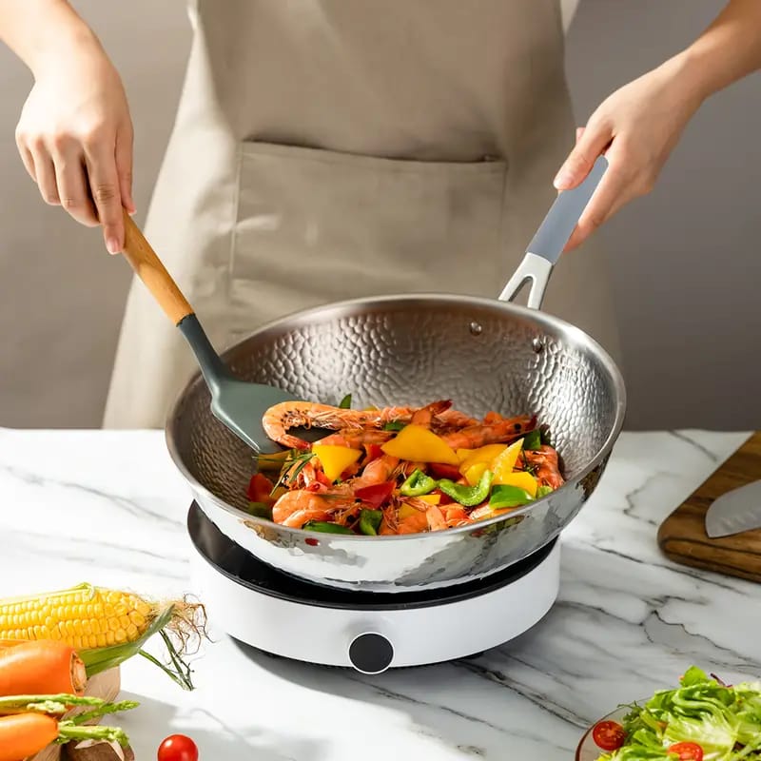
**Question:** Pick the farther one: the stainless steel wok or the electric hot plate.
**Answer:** the stainless steel wok

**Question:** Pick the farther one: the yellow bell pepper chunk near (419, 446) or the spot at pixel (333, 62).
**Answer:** the spot at pixel (333, 62)

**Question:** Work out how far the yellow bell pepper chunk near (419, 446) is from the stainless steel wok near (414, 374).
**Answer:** 14 centimetres

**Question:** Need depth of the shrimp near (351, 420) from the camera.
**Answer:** 122 centimetres

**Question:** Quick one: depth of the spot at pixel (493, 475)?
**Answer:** 114 centimetres

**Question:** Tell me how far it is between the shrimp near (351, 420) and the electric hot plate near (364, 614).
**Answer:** 18 centimetres

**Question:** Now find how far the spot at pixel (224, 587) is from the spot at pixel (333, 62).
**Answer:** 55 centimetres

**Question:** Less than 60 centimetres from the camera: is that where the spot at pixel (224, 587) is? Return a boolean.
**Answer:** false

